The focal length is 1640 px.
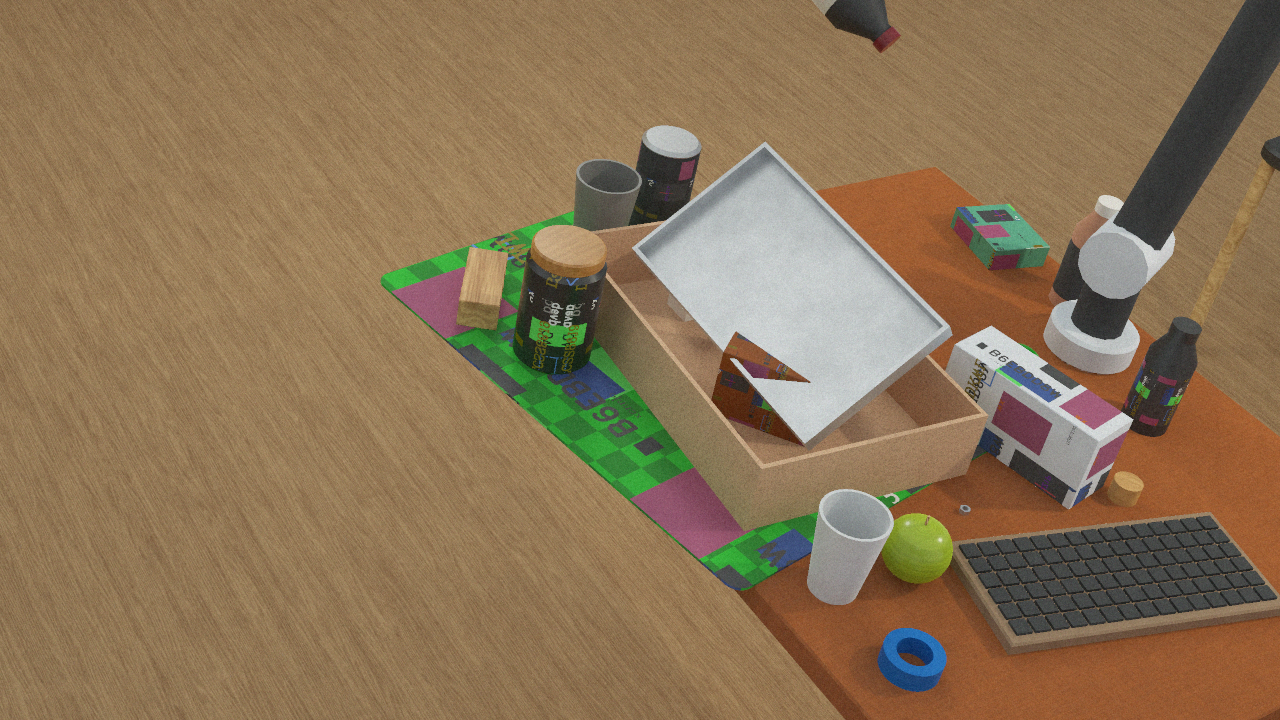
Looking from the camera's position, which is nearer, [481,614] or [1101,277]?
[1101,277]

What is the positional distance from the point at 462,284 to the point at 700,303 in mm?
244

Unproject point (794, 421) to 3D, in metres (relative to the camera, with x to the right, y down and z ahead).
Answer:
(0.145, 0.058, 1.534)

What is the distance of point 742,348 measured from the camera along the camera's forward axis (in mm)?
1571

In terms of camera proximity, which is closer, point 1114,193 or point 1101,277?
point 1101,277

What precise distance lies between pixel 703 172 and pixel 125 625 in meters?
1.667

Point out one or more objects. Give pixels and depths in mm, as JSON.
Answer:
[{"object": "box", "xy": [999, 237], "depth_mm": 1932}, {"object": "tray", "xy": [792, 292], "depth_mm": 1592}]

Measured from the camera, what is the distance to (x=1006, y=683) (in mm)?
1388

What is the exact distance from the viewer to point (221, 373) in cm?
264.9

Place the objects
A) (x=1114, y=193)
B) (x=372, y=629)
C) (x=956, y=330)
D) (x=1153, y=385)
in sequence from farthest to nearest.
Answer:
(x=1114, y=193), (x=372, y=629), (x=956, y=330), (x=1153, y=385)

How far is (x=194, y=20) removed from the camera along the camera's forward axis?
358.4 cm

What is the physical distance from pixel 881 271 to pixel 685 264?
7.81 inches

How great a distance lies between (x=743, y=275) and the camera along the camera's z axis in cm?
161.5

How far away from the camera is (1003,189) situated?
3.605 meters

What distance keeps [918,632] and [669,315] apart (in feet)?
1.581

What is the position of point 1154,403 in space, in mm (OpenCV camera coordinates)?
(531, 45, 1687)

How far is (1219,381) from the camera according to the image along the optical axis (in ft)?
10.298

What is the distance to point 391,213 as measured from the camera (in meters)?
3.108
